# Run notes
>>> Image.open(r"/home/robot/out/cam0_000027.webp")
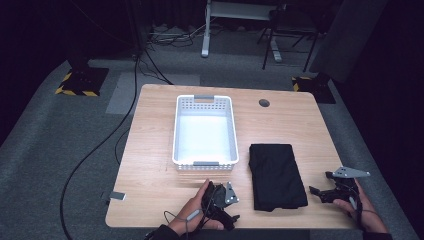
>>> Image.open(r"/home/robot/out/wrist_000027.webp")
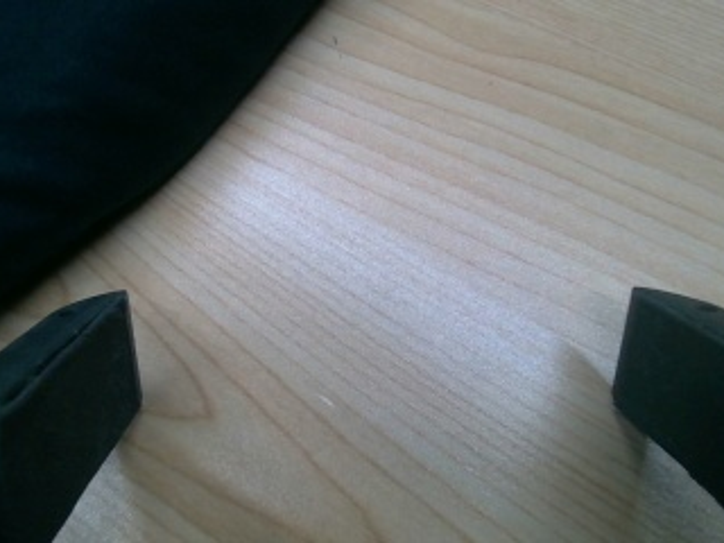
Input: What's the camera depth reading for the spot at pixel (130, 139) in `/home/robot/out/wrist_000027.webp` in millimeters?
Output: 98 mm, roughly.
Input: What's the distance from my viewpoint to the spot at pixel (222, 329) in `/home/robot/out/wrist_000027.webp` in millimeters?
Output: The depth is 99 mm.
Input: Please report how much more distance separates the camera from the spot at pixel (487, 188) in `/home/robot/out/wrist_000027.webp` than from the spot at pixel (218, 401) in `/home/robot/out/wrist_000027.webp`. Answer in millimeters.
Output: 25 mm farther.
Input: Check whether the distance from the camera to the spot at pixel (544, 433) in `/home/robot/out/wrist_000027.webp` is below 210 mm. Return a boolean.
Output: true
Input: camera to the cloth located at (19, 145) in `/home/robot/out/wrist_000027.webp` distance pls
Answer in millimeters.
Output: The camera is 84 mm from the cloth located at (19, 145) in `/home/robot/out/wrist_000027.webp`.
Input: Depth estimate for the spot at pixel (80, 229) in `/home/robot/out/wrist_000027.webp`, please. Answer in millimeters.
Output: Roughly 99 mm from the viewpoint.
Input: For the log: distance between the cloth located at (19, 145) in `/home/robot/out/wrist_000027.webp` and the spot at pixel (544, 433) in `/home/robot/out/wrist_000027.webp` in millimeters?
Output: I'd say 110 mm.
